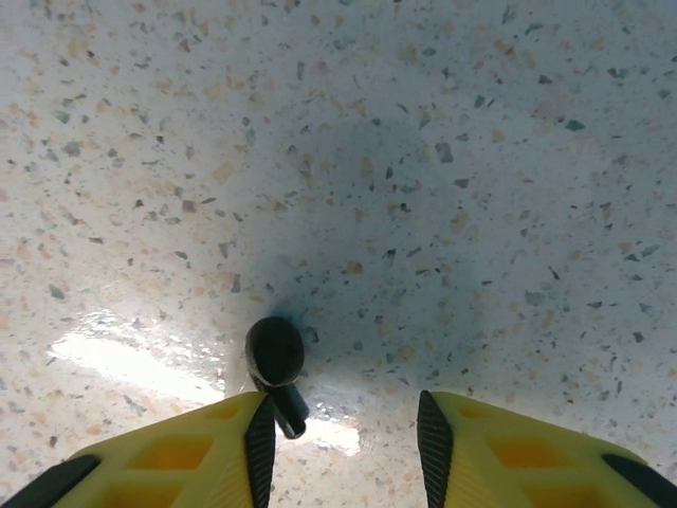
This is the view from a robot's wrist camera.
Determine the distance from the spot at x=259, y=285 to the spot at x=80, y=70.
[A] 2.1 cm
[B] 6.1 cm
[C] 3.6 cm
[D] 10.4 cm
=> B
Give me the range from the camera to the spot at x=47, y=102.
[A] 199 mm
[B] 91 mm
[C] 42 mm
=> B
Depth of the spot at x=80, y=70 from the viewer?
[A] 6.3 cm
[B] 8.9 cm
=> B
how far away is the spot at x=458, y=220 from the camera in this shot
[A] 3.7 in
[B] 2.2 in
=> A
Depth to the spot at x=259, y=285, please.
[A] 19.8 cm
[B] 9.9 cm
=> B
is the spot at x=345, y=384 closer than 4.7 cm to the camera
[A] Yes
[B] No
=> B
